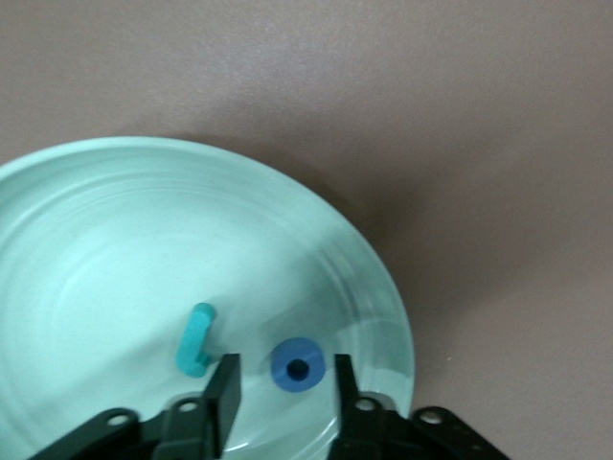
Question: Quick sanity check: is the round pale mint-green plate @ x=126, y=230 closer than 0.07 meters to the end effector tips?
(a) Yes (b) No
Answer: b

